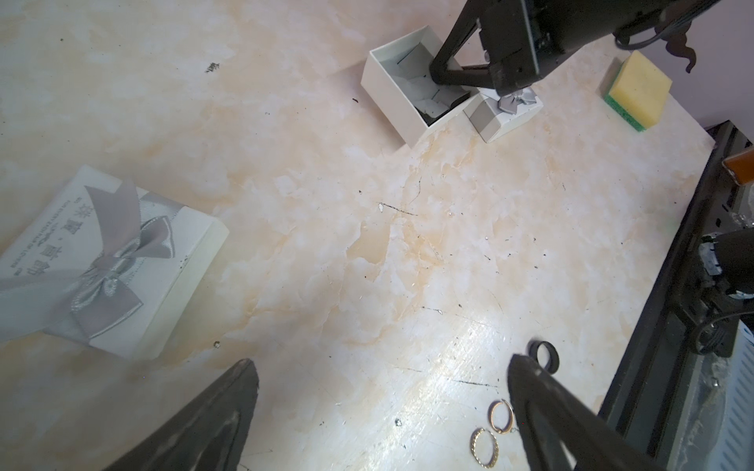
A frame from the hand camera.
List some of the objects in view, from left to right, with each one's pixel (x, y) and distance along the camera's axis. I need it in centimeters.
- white gift box lid: [66, 235]; 12.9 cm
- small white gift box: [111, 265]; 12.7 cm
- open white box: [377, 82]; 22.2 cm
- small white gift box: [396, 74]; 23.6 cm
- black ring: [552, 366]; 21.5 cm
- yellow green sponge: [639, 92]; 35.8 cm

